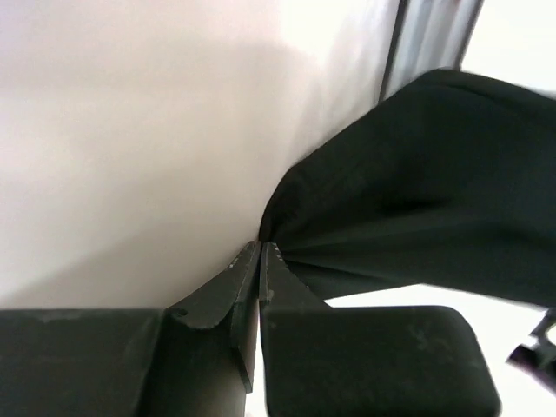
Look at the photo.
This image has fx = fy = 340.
(1) Which is closest to the camera between the surface at <426, 64> and the surface at <300, 236>?
Solution: The surface at <300, 236>
(2) Judging from the image, how far is the surface at <377, 191> from the surface at <476, 68>?
Solution: Approximately 13.5 centimetres
(3) I want to know how far the surface at <377, 191> is from the camera.
Solution: Approximately 21.6 centimetres
